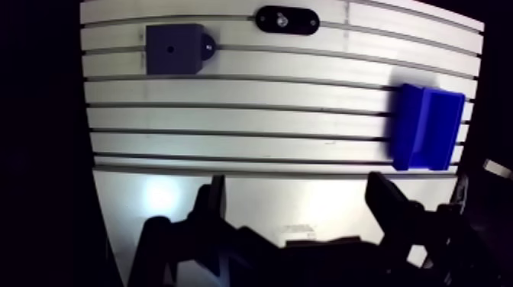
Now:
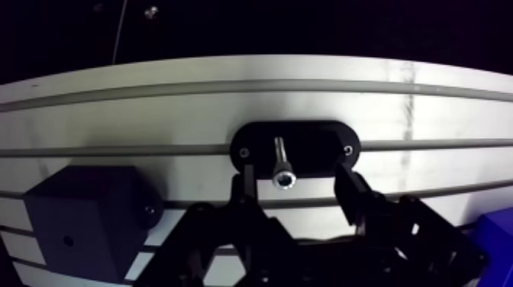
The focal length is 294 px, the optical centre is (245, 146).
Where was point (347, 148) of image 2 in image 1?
[313, 22]
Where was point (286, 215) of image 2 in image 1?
[281, 56]
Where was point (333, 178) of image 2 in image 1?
[306, 38]
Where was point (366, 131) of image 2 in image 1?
[323, 17]
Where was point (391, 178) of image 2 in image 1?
[338, 43]
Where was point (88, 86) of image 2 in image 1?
out of view
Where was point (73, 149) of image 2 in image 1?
[164, 17]
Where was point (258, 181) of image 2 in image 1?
[267, 35]
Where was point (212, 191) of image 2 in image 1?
[244, 39]
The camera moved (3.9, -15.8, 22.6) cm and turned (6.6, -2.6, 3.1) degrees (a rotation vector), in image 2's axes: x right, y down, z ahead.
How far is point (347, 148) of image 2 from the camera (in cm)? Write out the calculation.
Same point in image 1: (313, 22)
Lens distortion: too large to triangulate
Depth ≈ 22.3 cm
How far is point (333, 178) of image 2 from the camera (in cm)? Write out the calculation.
Same point in image 1: (306, 38)
Lens distortion: too large to triangulate
Depth ≈ 24.0 cm
